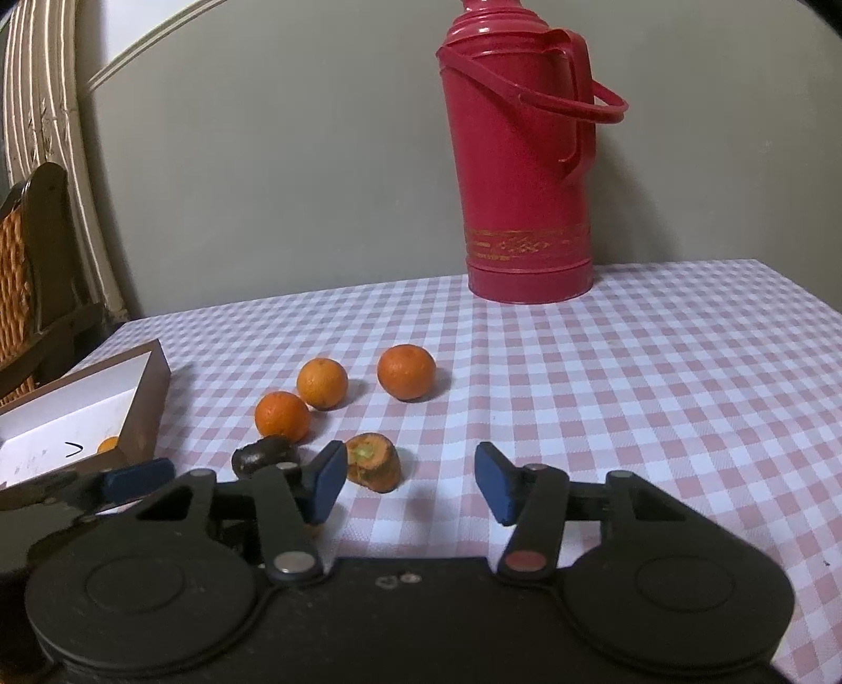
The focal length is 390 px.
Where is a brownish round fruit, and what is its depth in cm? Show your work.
Position in the image: (408, 366)
Opposite edges: (377, 372), (434, 372)
Span in pixels = 434 − 377 = 57 px
Physical span ≈ 4.0 cm
Depth = focal length × physical span ÷ span in pixels = 390 × 4.0 ÷ 57 = 27.4 cm
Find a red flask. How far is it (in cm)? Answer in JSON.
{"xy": [521, 89], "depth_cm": 25.5}
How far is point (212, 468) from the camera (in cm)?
24.4
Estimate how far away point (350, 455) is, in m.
0.209
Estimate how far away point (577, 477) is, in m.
0.191
